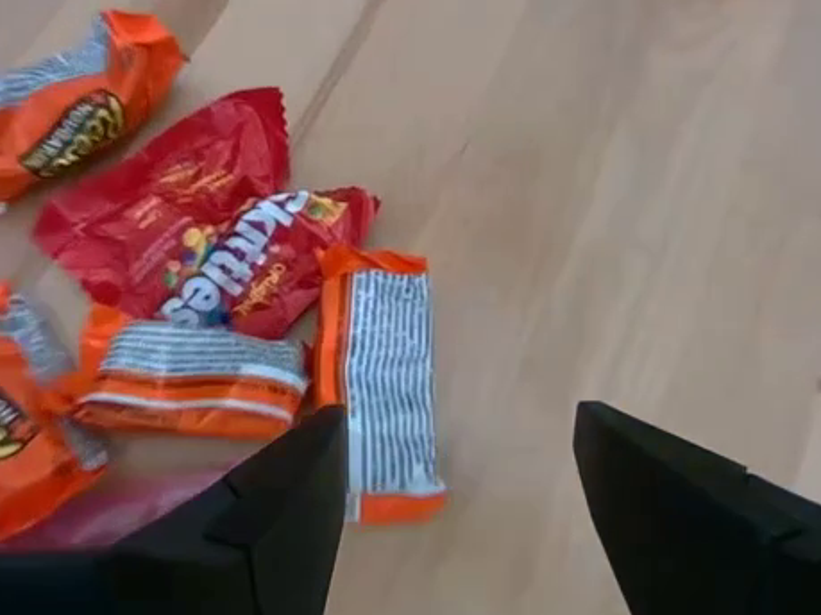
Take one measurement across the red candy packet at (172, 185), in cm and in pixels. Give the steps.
Real size ≈ 8.1 cm
Opposite edges: (79, 278), (272, 88)
Size in pixels = √((272 - 79)² + (278 - 88)²) = 271 px
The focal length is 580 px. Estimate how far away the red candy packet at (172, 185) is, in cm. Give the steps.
Distance = focal length × real size / size in pixels = 580 × 8.1 / 271 = 17.3 cm
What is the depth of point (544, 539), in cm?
16.9
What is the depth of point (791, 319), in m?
0.197
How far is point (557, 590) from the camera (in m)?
0.166
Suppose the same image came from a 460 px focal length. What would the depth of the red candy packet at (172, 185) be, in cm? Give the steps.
Distance = focal length × real size / size in pixels = 460 × 8.1 / 271 = 13.7 cm
